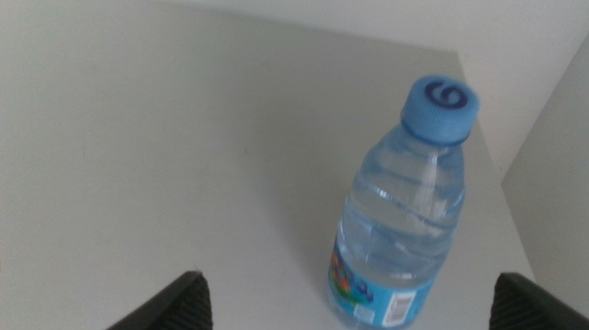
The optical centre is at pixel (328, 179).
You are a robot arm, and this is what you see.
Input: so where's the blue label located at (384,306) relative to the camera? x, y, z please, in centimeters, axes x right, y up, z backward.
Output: (3.2, -7.2, -26.3)
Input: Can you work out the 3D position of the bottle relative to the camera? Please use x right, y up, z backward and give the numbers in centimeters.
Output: (2.6, -4.1, -24.9)
